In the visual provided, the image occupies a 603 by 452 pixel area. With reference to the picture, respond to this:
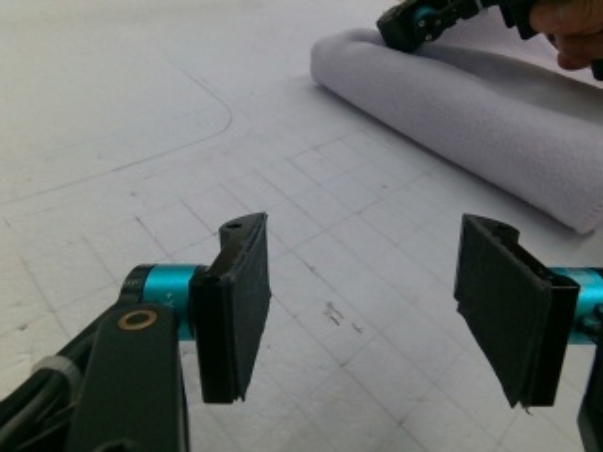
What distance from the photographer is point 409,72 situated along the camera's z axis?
0.224 m

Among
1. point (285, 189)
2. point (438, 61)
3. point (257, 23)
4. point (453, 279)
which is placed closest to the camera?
point (453, 279)

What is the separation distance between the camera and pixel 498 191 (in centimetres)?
21.8

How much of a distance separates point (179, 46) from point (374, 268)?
217 millimetres

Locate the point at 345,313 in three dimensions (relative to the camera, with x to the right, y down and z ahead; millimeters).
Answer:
(16, 31, 146)

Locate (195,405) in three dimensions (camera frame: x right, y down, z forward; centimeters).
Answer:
(-3.0, 5.0, 11.6)

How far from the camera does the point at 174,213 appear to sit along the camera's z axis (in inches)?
6.62

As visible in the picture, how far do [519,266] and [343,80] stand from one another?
0.667 ft

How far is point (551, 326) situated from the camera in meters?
0.066

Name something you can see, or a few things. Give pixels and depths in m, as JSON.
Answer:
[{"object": "towel", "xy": [507, 117], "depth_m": 0.197}]

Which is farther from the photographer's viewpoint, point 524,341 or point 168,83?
point 168,83

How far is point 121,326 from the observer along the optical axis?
6.5 cm

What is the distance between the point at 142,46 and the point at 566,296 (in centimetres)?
28.9

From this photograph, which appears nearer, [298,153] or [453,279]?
[453,279]

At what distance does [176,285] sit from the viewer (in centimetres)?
7.7

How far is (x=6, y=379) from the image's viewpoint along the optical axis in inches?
4.49

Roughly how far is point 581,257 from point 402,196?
0.091m

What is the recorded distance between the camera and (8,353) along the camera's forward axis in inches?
4.69
